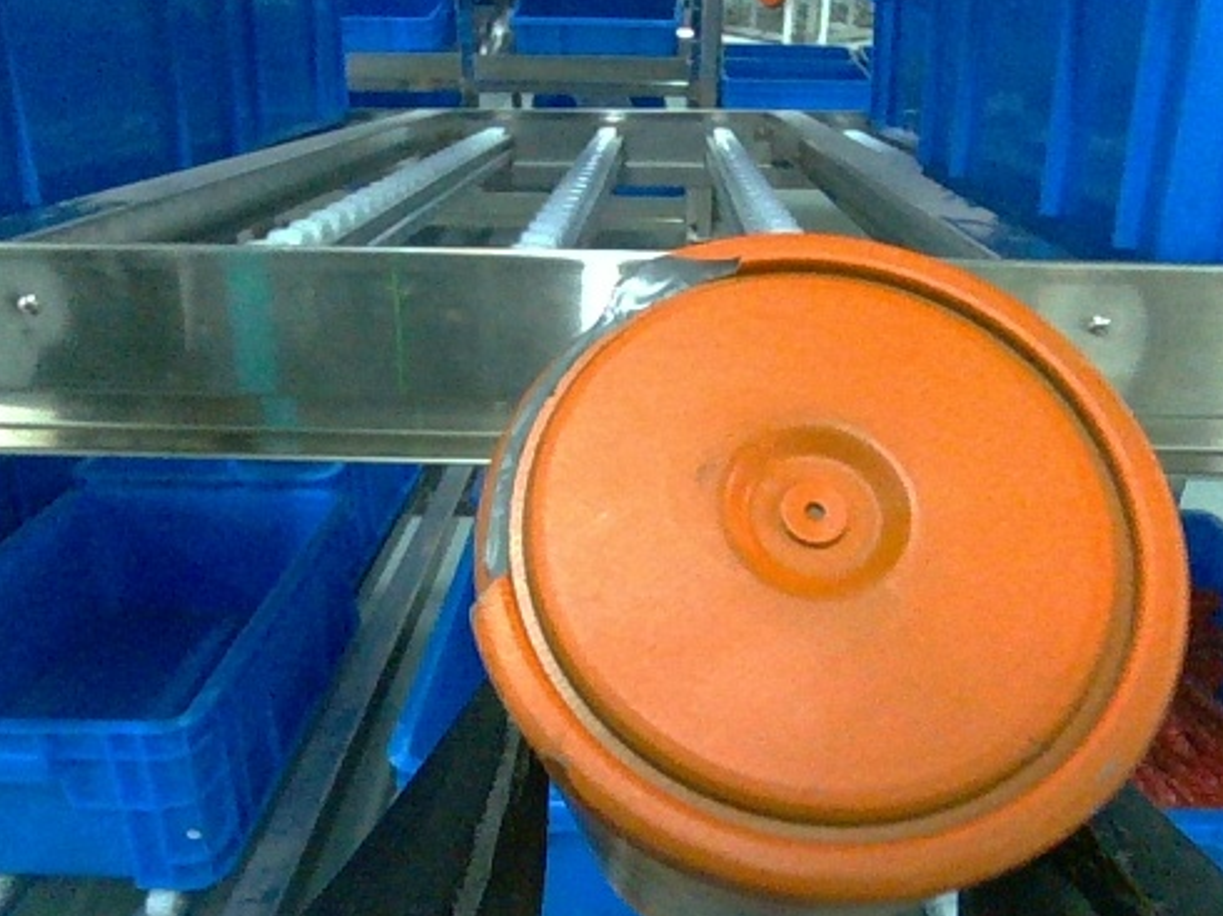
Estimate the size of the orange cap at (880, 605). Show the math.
True span ≈ 4.4 cm
Endpoints: (545, 404), (1136, 758)
Span in the image = sqrt((1136 - 545)^2 + (758 - 404)^2) = 689 px
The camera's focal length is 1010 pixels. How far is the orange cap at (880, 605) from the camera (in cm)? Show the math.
Distance = focal length * true span / span in the image = 1010 * 4.4 / 689 = 6.4 cm
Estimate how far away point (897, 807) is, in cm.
6.2
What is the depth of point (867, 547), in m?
0.07
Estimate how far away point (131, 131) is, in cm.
67.7
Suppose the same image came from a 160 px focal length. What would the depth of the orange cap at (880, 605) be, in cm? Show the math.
Distance = focal length * true span / span in the image = 160 * 4.4 / 689 = 1.0 cm
